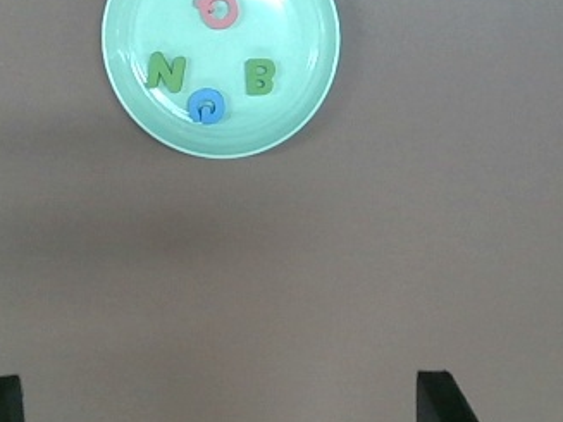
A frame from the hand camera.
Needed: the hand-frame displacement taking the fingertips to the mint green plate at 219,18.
Left: 2.3 cm, up: 11.8 cm, forward: 42.4 cm.
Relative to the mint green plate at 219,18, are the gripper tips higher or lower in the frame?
Lower.
